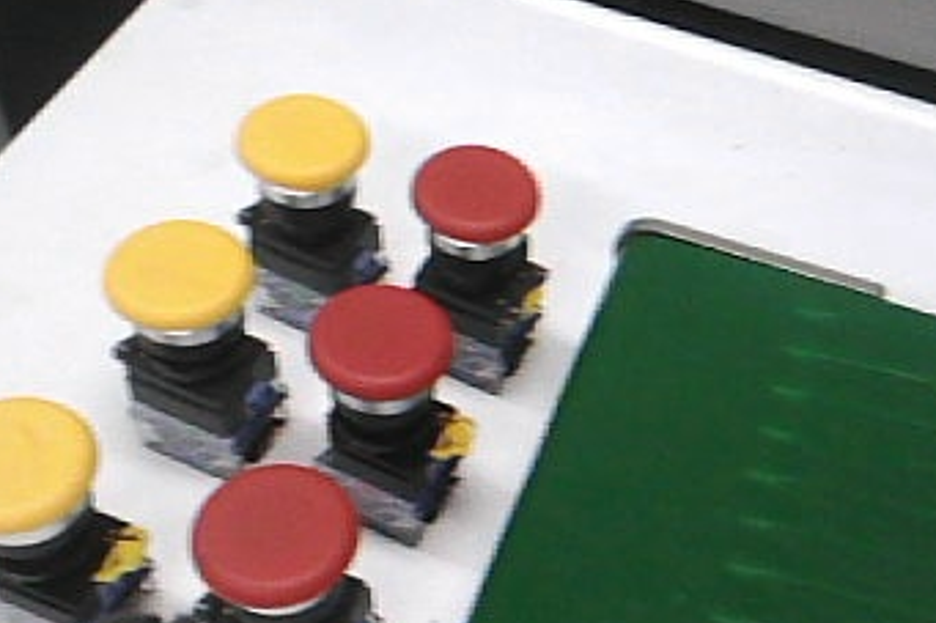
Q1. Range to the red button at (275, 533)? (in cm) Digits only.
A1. 31.1

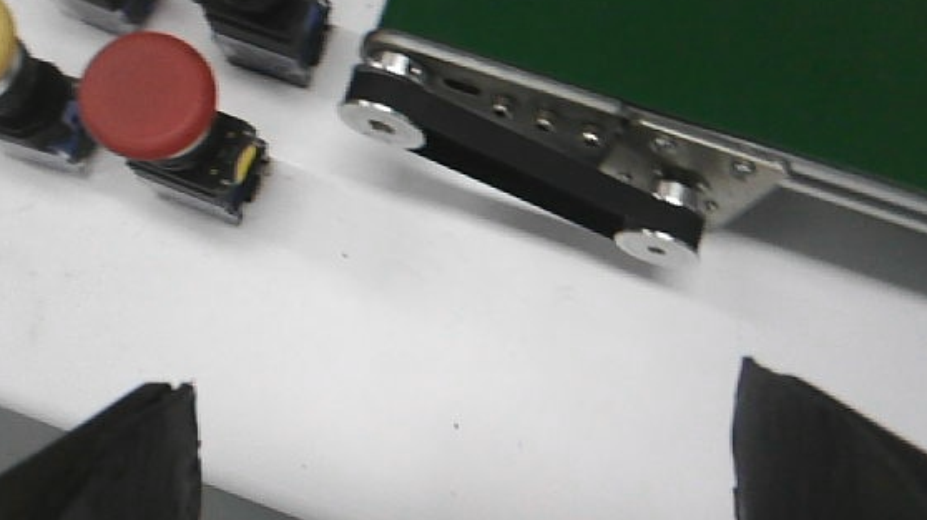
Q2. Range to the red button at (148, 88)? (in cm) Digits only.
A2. 23.2

